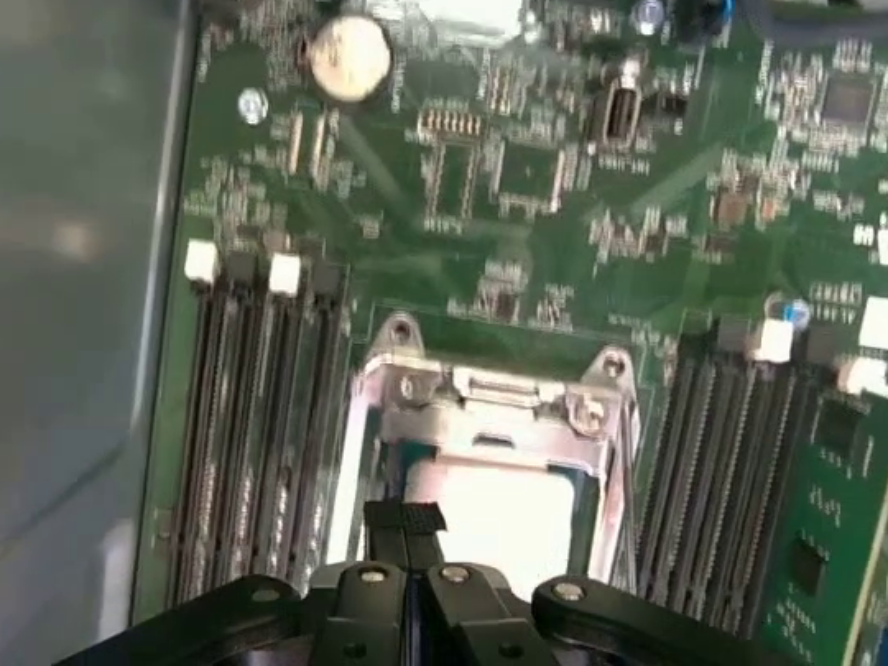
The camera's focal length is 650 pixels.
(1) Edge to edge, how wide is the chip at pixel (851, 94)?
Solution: 0.011 m.
